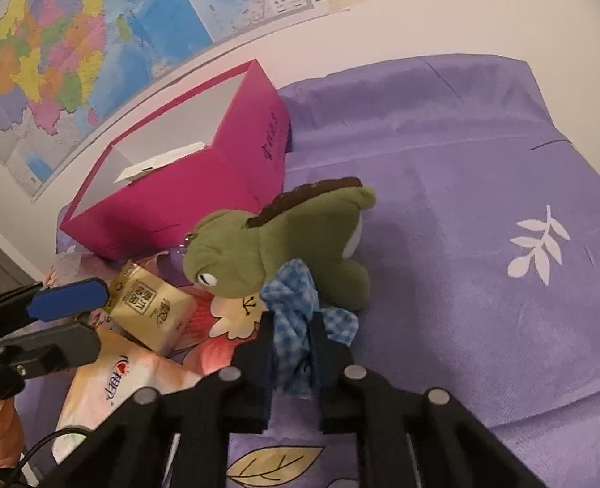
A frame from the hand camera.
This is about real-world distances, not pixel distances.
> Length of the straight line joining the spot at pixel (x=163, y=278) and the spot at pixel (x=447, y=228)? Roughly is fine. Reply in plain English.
Straight-line distance, the spot at pixel (x=163, y=278) to the spot at pixel (x=447, y=228): 0.25 m.
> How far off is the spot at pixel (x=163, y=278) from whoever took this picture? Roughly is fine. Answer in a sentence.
The range from the camera to the spot at pixel (x=163, y=278) is 0.24 m.
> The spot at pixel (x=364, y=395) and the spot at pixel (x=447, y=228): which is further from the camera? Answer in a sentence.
Ranking the spot at pixel (x=364, y=395) and the spot at pixel (x=447, y=228) by depth, the farther comes out as the spot at pixel (x=447, y=228).
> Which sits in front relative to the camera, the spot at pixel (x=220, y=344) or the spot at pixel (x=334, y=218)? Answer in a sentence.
Of the spot at pixel (x=334, y=218) and the spot at pixel (x=220, y=344), the one nearer the lens is the spot at pixel (x=334, y=218).
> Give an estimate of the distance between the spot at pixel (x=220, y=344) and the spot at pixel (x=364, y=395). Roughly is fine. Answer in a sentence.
The distance from the spot at pixel (x=220, y=344) to the spot at pixel (x=364, y=395) is 0.13 m.
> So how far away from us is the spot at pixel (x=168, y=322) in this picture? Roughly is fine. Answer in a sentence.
The estimated depth of the spot at pixel (x=168, y=322) from the camera is 0.18 m.
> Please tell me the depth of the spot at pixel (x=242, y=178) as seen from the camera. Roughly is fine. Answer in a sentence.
The distance between the lens and the spot at pixel (x=242, y=178) is 0.20 m.
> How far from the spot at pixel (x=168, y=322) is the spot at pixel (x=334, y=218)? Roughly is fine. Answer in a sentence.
The segment joining the spot at pixel (x=334, y=218) and the spot at pixel (x=168, y=322) has a length of 0.14 m.
